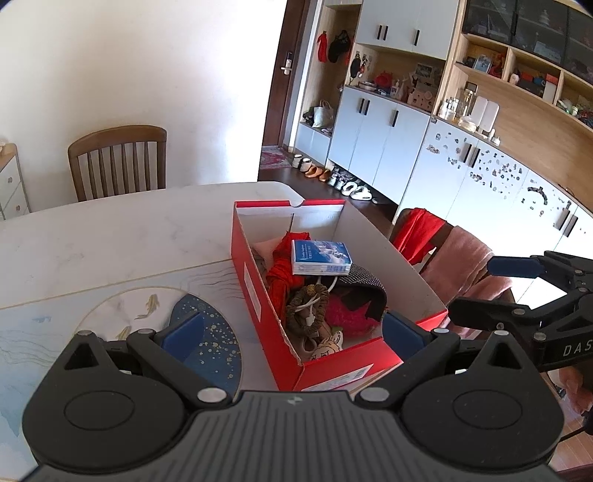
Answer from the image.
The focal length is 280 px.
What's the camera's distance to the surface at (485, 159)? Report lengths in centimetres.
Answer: Roughly 145.6 cm.
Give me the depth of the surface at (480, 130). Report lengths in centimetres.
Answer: Roughly 160.7 cm.
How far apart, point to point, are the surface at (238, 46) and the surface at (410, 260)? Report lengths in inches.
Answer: Roughly 46.3 in.
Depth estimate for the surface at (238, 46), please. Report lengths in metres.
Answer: Roughly 1.033 m.
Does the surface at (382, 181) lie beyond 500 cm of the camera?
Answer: No.
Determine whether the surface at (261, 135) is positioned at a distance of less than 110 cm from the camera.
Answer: No.
